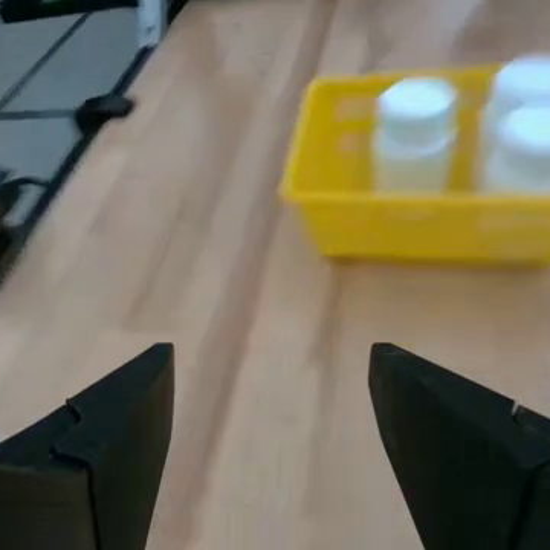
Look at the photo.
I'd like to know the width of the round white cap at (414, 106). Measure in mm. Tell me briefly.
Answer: Probably around 37 millimeters.
